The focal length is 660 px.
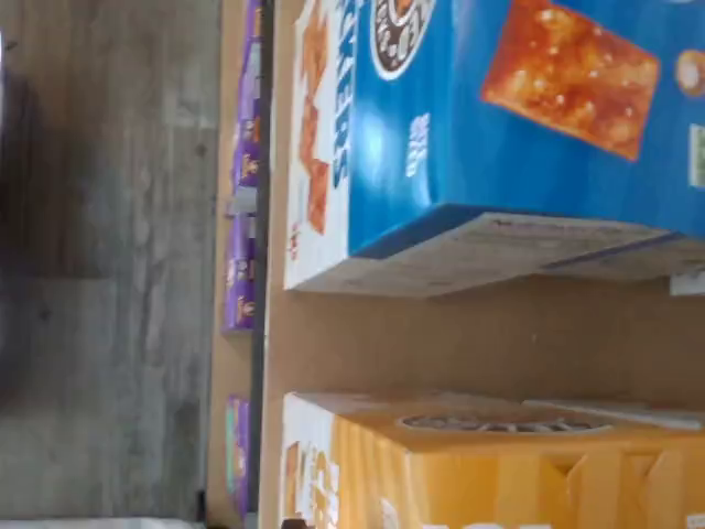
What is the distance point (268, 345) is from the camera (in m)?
0.325

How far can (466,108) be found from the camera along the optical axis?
0.130 m

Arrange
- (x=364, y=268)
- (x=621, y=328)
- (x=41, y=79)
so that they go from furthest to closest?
(x=41, y=79), (x=621, y=328), (x=364, y=268)

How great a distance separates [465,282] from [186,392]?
81.5cm

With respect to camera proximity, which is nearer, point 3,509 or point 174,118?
point 3,509

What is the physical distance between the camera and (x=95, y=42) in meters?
1.024

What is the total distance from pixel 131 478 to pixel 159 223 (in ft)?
1.239

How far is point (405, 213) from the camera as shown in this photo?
0.150 m

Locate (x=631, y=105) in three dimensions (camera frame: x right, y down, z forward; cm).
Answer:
(5.4, -3.4, 13.4)

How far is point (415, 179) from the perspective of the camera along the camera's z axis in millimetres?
146

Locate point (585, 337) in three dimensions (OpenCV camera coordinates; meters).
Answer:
(0.123, 0.034, 0.368)

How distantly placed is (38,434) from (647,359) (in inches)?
33.67

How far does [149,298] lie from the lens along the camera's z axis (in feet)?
3.284

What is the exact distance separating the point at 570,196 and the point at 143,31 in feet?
3.466

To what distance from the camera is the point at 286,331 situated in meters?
0.327

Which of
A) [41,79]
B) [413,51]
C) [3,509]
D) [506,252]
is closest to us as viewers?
[413,51]

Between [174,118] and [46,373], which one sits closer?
[46,373]

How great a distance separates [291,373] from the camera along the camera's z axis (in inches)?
12.82

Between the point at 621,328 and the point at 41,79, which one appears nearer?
the point at 621,328

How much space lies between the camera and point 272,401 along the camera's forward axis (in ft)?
1.057

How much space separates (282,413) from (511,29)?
0.754 ft

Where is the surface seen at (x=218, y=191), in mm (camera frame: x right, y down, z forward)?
(-211, -125, 979)

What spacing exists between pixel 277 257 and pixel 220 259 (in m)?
0.649
